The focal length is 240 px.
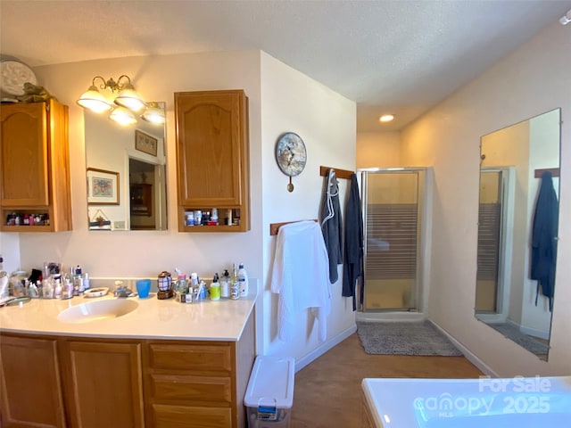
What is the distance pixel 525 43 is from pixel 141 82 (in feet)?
8.69

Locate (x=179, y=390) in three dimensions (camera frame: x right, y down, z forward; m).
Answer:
(-0.52, 0.87, 1.20)

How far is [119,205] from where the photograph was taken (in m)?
1.74

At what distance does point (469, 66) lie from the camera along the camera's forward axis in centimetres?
193

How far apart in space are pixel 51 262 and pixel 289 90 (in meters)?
2.23

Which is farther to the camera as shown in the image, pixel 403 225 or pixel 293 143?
pixel 403 225

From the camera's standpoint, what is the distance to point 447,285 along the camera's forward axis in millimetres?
2516

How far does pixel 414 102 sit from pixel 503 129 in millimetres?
1025

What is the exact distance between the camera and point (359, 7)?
1308 mm

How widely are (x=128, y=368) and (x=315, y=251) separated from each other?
137 centimetres

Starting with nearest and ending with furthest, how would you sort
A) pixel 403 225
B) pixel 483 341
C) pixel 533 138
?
pixel 533 138 → pixel 483 341 → pixel 403 225

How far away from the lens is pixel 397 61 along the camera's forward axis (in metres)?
1.83

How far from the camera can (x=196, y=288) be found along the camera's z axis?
163 cm

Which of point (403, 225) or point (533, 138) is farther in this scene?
point (403, 225)

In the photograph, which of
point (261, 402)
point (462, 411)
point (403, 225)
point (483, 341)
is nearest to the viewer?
point (462, 411)

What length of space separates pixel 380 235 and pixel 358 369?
1478mm

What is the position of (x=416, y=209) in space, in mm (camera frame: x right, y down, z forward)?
(1592, -60, 2957)

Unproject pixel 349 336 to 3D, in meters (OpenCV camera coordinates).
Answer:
(0.69, 1.32, 2.62)

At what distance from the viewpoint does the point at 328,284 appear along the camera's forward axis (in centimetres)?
205

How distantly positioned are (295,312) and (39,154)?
6.82ft

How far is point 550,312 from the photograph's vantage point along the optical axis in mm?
1486

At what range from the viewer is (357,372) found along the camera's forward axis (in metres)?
2.07
